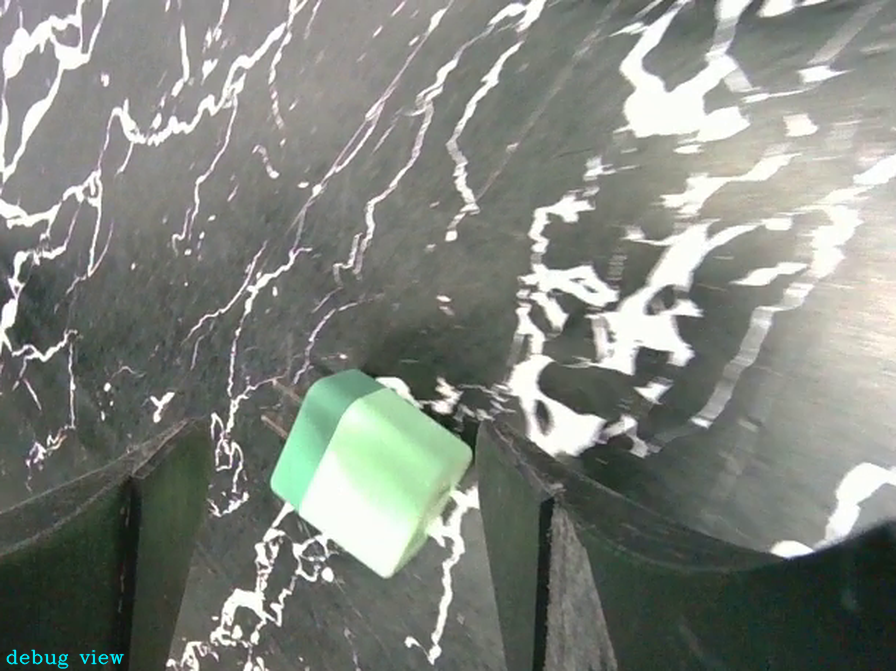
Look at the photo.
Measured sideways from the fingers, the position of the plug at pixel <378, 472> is 0.9 cm right.
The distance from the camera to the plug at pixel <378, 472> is 17.0 cm.
